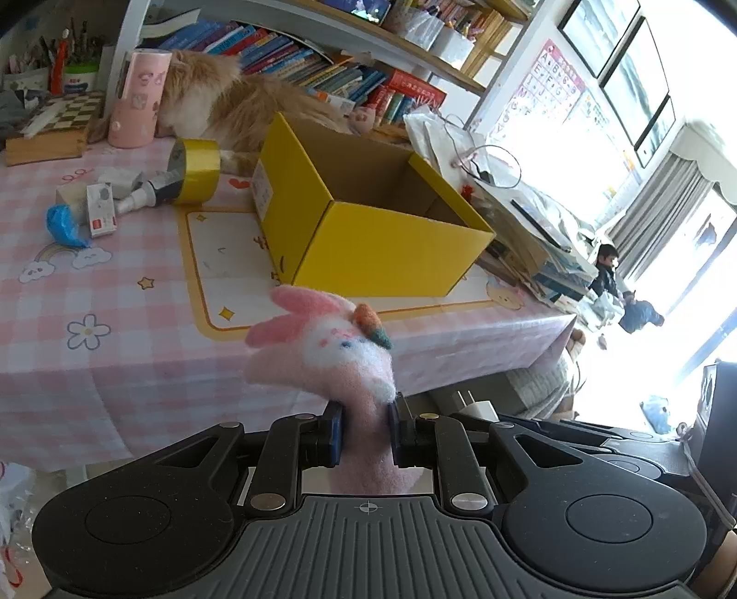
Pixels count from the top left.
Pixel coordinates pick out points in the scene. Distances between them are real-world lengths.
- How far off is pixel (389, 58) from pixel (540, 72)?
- 830 millimeters.
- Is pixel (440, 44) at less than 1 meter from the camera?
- Yep.
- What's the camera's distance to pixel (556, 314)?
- 649 millimeters.
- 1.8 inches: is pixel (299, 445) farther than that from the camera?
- Yep.
